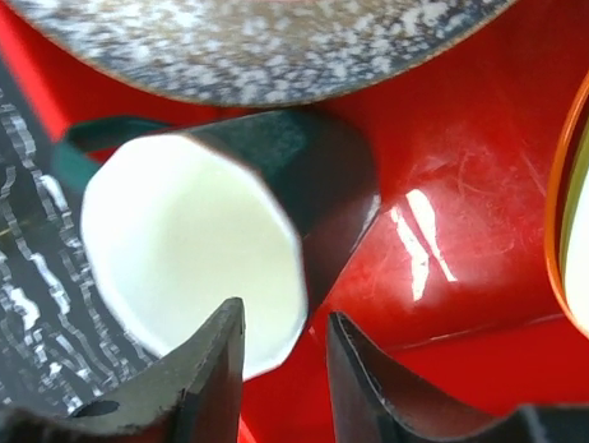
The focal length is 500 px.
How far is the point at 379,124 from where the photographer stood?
23.1 centimetres

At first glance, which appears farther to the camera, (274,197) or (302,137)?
(302,137)

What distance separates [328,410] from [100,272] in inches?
5.48

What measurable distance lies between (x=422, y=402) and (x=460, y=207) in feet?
0.534

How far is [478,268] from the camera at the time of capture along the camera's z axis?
0.767 feet

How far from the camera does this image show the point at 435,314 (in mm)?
251

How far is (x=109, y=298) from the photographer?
0.174 meters

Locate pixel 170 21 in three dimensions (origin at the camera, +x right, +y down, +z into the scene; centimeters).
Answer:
(-4.8, -7.8, 19.9)

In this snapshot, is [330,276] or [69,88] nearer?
[330,276]

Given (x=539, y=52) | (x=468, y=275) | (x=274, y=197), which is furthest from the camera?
(x=468, y=275)

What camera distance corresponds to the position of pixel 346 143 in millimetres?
199

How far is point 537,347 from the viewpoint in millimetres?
212

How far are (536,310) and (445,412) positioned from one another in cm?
17.9

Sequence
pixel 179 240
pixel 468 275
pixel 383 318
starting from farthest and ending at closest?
1. pixel 383 318
2. pixel 468 275
3. pixel 179 240

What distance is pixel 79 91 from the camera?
21.7 cm

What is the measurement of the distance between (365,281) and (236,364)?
0.159 metres

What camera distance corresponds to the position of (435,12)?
0.567 ft

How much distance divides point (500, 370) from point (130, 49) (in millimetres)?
201

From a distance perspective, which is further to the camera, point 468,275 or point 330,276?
point 468,275

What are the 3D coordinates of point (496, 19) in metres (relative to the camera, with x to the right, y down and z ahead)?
(0.078, -0.077, 0.198)

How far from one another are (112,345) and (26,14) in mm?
256

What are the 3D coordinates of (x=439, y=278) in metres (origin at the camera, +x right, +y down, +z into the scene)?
(0.071, 0.028, 0.244)

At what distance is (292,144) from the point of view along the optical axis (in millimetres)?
164
